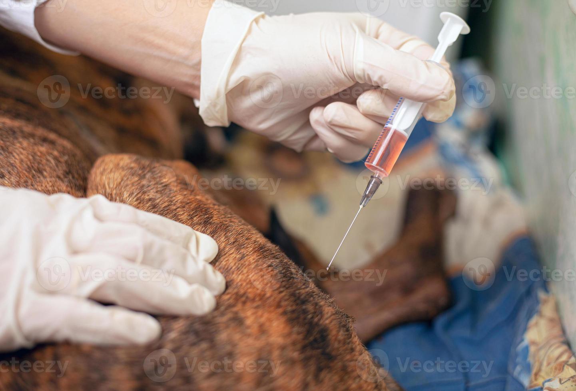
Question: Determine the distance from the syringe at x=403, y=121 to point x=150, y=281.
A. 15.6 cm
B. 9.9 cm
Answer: A. 15.6 cm

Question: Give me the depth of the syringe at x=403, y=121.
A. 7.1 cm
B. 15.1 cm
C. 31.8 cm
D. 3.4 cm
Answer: C. 31.8 cm

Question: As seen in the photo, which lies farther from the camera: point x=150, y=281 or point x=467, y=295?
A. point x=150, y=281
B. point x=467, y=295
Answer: B. point x=467, y=295

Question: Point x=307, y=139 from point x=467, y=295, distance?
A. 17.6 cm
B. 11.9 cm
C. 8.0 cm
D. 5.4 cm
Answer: A. 17.6 cm

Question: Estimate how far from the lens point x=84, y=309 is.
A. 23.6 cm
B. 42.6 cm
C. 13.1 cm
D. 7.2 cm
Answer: A. 23.6 cm

